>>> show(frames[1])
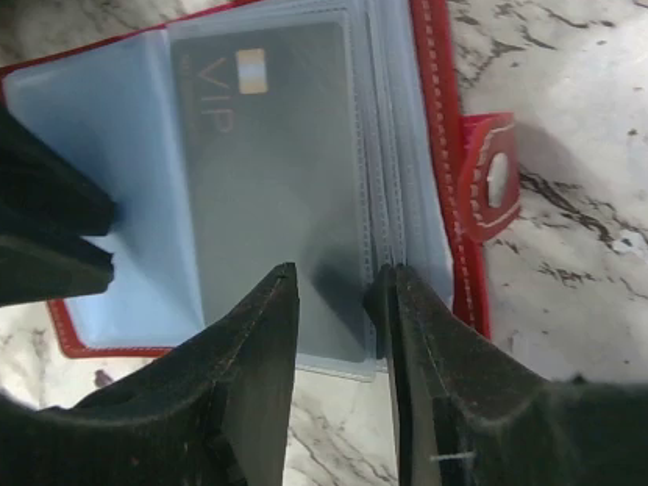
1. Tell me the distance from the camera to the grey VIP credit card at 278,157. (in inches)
6.2 inches.
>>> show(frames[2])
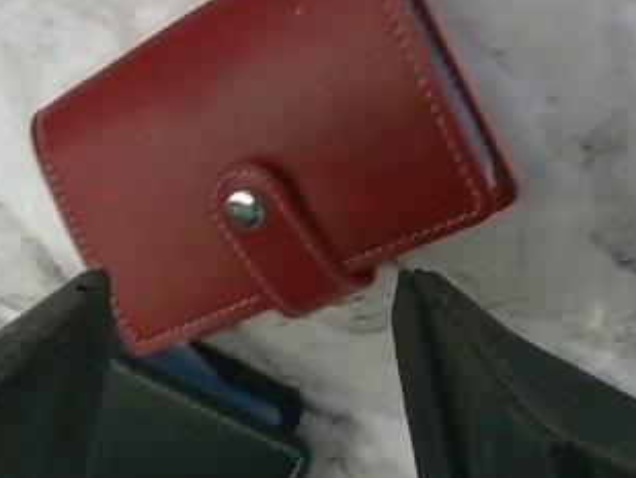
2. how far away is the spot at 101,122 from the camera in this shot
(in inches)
7.9 inches.
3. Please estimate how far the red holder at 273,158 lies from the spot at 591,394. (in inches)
4.4 inches.
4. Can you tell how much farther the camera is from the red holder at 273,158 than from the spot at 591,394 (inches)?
3.8 inches.
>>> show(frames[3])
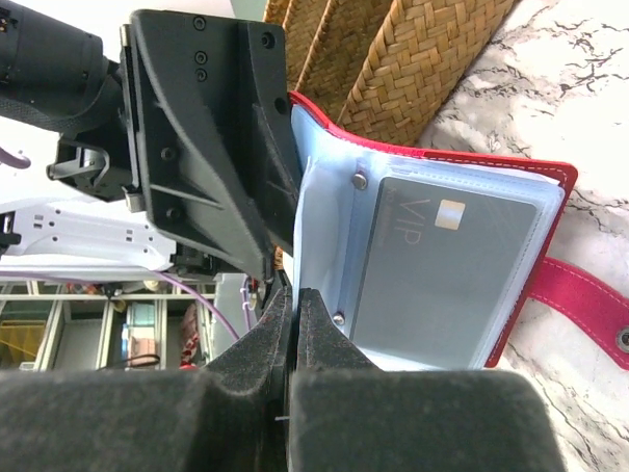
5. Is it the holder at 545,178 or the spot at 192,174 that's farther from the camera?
The spot at 192,174.
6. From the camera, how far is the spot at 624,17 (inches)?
6.1 inches.
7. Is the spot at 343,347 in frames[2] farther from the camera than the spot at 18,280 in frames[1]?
Yes.
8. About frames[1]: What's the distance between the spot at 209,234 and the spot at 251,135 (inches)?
1.3 inches.
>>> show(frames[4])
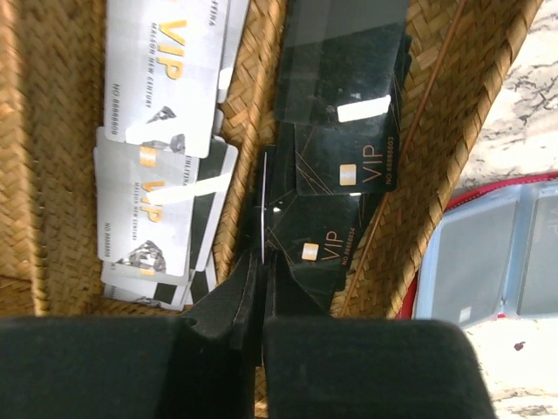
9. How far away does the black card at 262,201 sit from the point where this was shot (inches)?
7.4 inches.
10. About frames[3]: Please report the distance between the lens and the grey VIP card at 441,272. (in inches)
5.7 inches.
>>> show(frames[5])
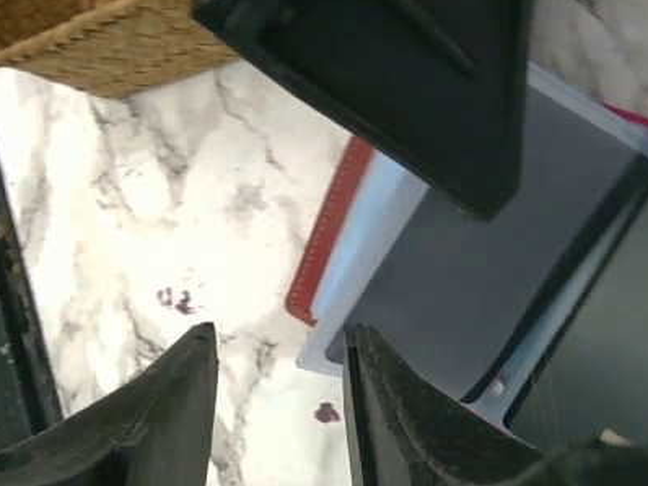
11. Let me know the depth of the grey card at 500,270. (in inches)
6.7 inches.
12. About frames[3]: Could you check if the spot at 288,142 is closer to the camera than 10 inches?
Yes.
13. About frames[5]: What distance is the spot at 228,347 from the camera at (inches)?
9.9 inches.
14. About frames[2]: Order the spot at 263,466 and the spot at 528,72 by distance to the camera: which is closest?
The spot at 528,72.
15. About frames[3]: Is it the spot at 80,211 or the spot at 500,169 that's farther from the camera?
The spot at 80,211.
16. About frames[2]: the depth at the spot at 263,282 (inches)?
7.7 inches.
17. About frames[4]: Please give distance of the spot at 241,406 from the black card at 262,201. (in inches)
4.9 inches.
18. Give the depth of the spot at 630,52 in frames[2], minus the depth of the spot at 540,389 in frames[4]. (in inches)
-3.6 inches.
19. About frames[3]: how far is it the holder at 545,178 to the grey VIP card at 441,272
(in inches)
1.8 inches.
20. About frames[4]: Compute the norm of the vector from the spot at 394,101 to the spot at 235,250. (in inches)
4.9 inches.
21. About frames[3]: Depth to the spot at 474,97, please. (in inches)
8.9 inches.
